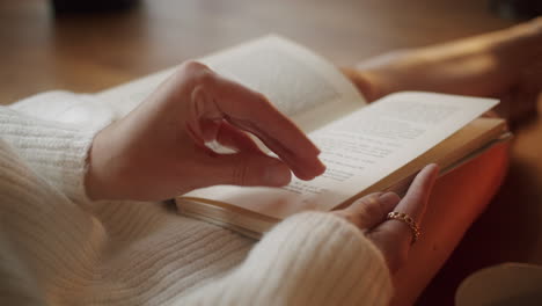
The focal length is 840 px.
Operator: Tell me how far it is between the spot at (432,86) and the gold ring at pixel (407,221). Give it in millimeters. Reply in plain English.
Robot: Around 297 millimetres, point to point.
Operator: distance the open book at pixel (332,130) and the spot at (100,179)
Give it in millimeters. Reply in plain English.
Robot: Best guess: 166 millimetres.
Operator: If I drew a straight line from the spot at (429,226) to the spot at (34,263), how long would it be? Give it in millimeters. Reply in plain English.
Robot: I'd say 221 millimetres.
Operator: Is the open book farther from the camera than the gold ring, or is it the other way around? Reply in plain English.
Robot: It's the open book.
Operator: What's the depth of the spot at (34,263) in this frame? Give it in millimeters. Reply in plain English.
Robot: It's 429 millimetres away.
Operator: Check: the spot at (100,179) nearer than 270 millimetres to camera?
Robot: No.
